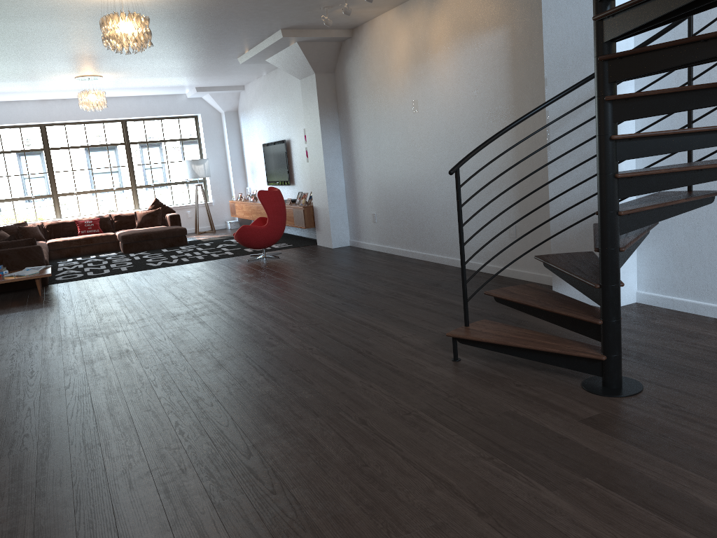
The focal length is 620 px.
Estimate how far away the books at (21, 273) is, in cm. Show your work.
Edge pixels: (4, 276), (42, 269)
Physical size ≈ 47.5 cm
Size in the image = sqrt((42 - 4)^2 + (276 - 269)^2) = 39 px
Distance = focal length * physical size / size in the image = 620 * 47.5 / 39 = 755.1 cm
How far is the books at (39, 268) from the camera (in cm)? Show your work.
Edge pixels: (23, 269), (51, 267)
Physical size ≈ 37.1 cm
Size in the image = sqrt((51 - 23)^2 + (269 - 267)^2) = 28 px
Distance = focal length * physical size / size in the image = 620 * 37.1 / 28 = 821.5 cm
